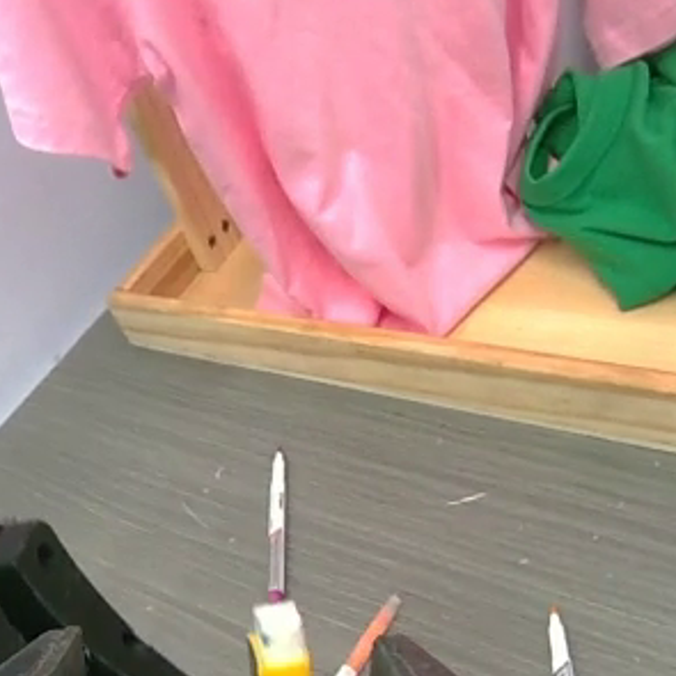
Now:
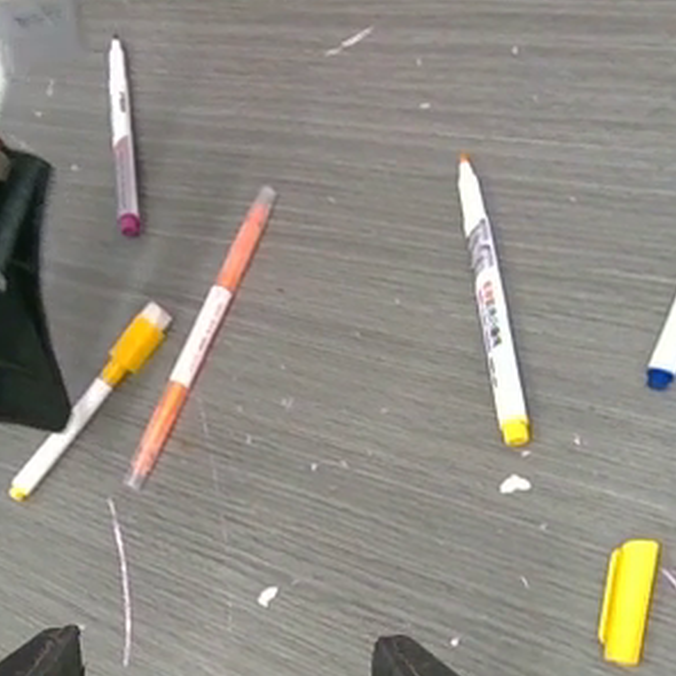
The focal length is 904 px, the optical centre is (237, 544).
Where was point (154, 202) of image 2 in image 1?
[298, 585]
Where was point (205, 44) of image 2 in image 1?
[351, 472]
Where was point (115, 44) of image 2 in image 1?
[278, 455]
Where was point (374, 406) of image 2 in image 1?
out of view
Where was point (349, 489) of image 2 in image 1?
out of view
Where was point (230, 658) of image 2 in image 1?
out of view
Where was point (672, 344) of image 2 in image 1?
out of view
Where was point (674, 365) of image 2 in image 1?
out of view
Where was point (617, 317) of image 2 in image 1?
out of view
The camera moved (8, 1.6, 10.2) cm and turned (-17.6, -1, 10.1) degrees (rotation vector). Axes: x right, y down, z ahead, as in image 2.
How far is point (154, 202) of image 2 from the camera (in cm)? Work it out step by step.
Match in image 1: (298, 585)
Lens distortion: small
Without the rotation = (298, 585) rotated by (17.6, 1, -10.1) degrees = (298, 290)
Disparity in x = 298 - 154 = 144 px
Pixels from centre = 298 - 237 = 61 px
Depth = (focal length * move right - pixels from centre * move ahead) / disparity = (904 * 8 - 61 * 10.2) / 144 = (7232 - 622.2) / 144 = 6609.8 / 144 = 45.9 cm
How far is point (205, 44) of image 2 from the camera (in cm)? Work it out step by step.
Match in image 1: (351, 472)
Lens distortion: small
Without the rotation = (351, 472) rotated by (17.6, 1, -10.1) degrees = (335, 154)
Disparity in x = 335 - 205 = 130 px
Pixels from centre = 335 - 237 = 98 px
Depth = (focal length * move right - pixels from centre * move ahead) / disparity = (904 * 8 - 98 * 10.2) / 130 = (7232 - 999.6) / 130 = 6232.4 / 130 = 47.9 cm
